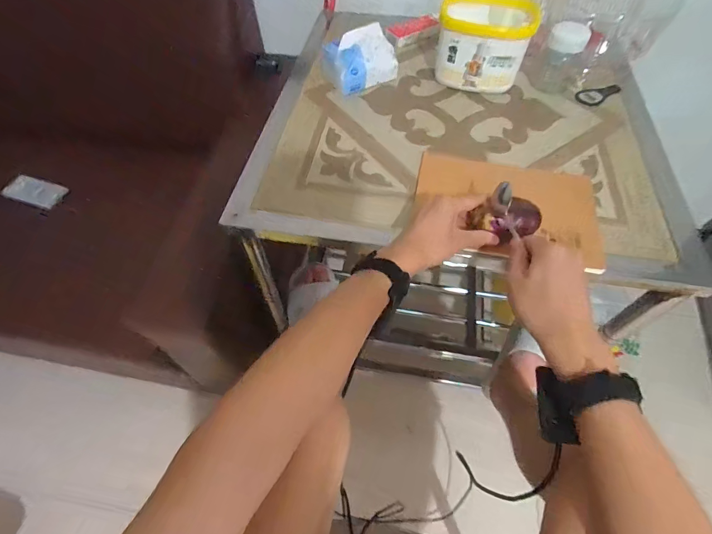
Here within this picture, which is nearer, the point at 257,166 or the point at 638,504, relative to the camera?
the point at 638,504

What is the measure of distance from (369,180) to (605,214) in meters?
0.346

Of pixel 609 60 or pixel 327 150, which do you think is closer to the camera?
pixel 327 150

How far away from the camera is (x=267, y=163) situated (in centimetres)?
60.4

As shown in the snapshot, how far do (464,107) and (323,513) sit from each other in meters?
0.654

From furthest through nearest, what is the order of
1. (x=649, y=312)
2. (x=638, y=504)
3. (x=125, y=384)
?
(x=125, y=384)
(x=649, y=312)
(x=638, y=504)

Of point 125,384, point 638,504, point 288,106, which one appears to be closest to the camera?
point 638,504

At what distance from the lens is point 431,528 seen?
0.893 meters

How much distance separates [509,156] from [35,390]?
1417 mm

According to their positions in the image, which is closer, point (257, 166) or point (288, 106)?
point (257, 166)

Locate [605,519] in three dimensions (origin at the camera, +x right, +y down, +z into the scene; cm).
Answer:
(18.5, 18.8, 28.1)

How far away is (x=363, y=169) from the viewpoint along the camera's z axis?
597 mm

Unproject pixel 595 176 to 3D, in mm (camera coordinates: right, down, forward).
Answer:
(374, -140, 589)

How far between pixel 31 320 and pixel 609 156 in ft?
4.562

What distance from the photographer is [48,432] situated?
1.174 m

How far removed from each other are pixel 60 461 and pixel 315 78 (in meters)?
1.398

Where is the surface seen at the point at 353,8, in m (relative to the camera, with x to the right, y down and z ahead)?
(-0.007, -0.601, 0.879)

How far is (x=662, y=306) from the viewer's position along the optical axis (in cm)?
54.3

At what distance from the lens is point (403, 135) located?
2.110ft

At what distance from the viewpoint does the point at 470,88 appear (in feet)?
2.252

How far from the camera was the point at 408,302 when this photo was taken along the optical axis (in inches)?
47.84

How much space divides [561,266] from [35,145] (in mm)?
767

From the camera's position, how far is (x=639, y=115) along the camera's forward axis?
0.662 meters
